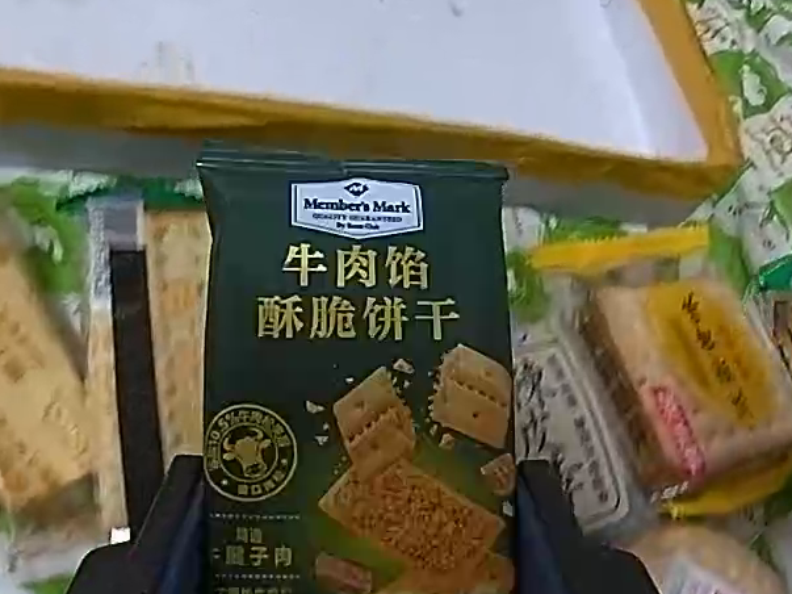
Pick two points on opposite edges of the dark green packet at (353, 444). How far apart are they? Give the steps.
True size ≈ 4.4 cm
Opposite edges: (204, 441), (512, 449)
Apparent size = √((512 − 204)² + (449 − 441)²) = 308 px
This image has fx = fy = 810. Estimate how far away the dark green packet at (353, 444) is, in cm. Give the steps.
Distance from the camera = focal length × true size / apparent size = 810 × 4.4 / 308 = 11.6 cm
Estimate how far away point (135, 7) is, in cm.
26.8
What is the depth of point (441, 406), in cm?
11.5
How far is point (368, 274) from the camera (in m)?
0.122
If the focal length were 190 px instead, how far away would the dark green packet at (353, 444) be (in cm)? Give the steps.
Distance from the camera = focal length × true size / apparent size = 190 × 4.4 / 308 = 2.7 cm
